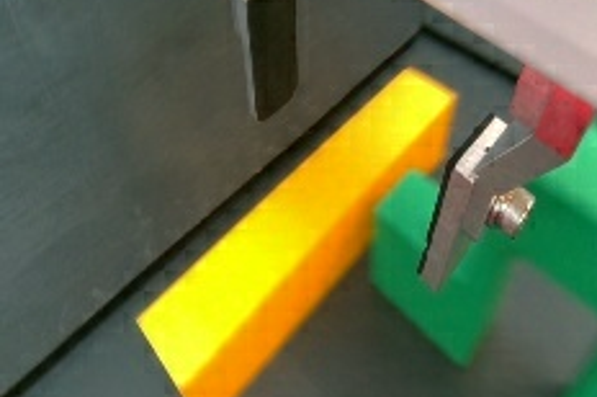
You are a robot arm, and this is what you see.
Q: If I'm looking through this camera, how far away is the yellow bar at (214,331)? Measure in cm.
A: approx. 17.6 cm
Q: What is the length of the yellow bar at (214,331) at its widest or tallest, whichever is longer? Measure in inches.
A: approx. 7.8 in
